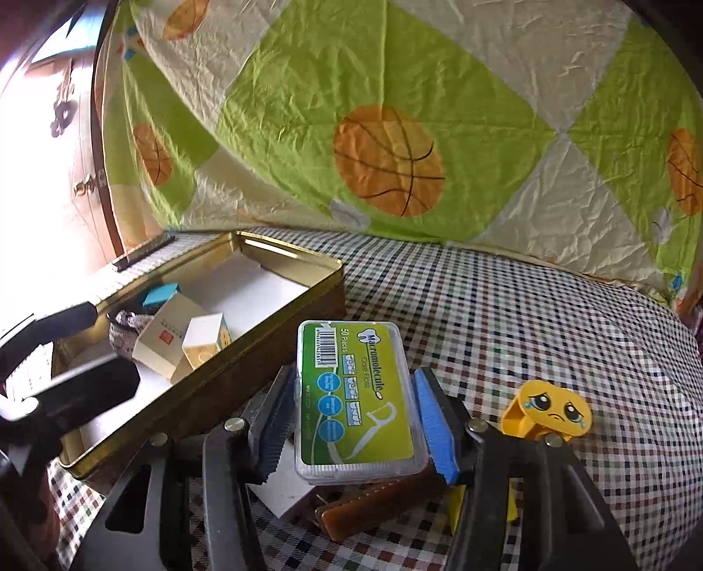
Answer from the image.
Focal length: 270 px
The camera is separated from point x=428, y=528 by 4.0 in.
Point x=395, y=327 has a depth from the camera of 5.3 in.
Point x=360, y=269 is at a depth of 13.3 in.
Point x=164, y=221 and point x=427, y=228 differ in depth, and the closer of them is point x=427, y=228.
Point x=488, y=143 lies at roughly 10.6 in from the camera.
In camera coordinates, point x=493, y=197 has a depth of 12.1 in.
